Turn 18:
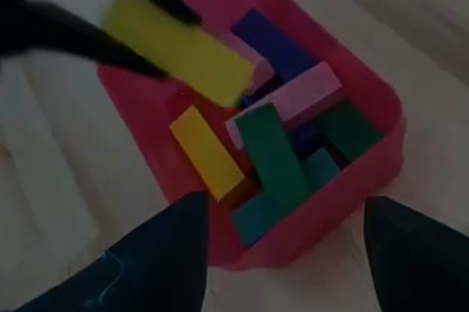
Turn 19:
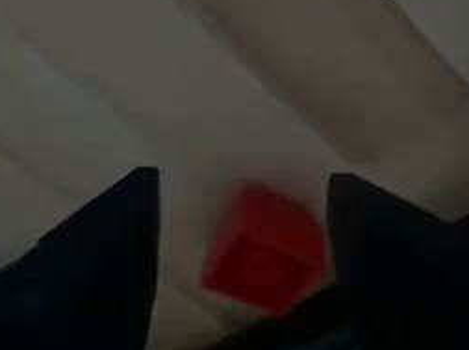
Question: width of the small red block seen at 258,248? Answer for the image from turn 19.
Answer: Roughly 3.9 centimetres.

